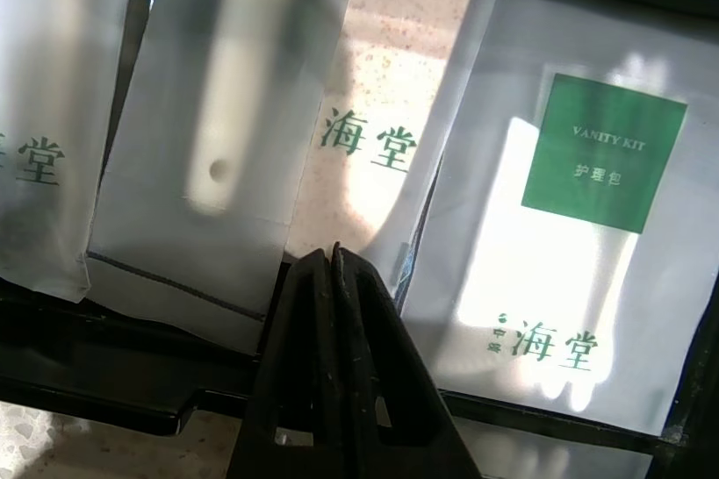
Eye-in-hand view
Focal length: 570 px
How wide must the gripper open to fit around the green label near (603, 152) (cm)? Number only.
2.8

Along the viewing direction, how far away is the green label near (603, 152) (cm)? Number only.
12.0

